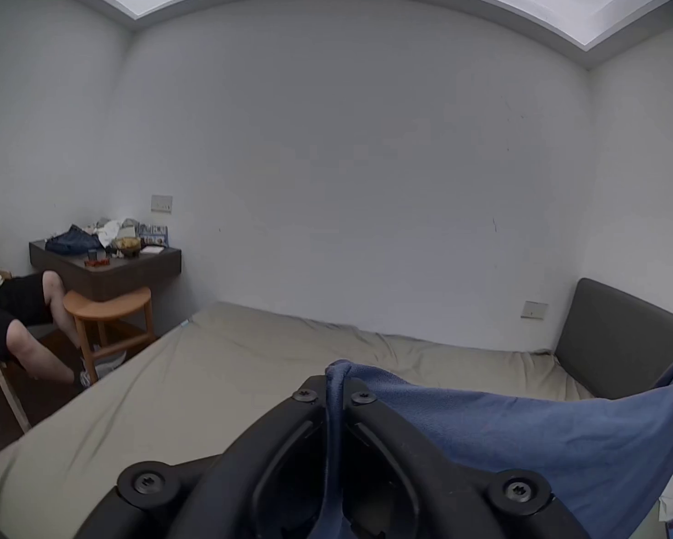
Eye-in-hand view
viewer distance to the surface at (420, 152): 108.3 cm
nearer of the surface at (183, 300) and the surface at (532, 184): the surface at (532, 184)
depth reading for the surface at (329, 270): 125.4 cm
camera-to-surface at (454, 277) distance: 118.4 cm
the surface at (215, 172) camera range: 121.6 cm
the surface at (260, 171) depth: 119.0 cm
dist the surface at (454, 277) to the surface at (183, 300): 151.2 cm
